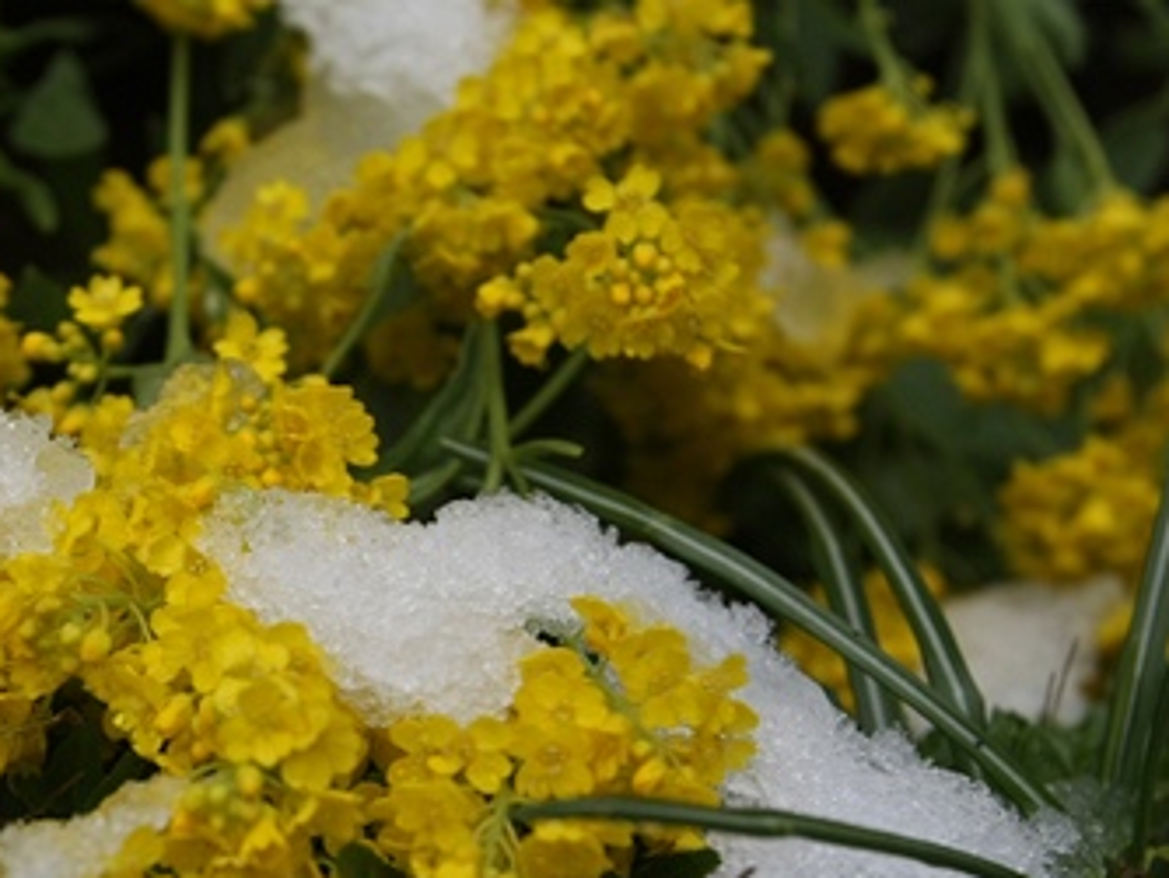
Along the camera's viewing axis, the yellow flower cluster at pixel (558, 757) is 0.336 m out.
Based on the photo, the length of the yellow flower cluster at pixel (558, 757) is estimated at 0.040 m.
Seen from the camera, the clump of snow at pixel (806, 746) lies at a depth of 0.364 m.
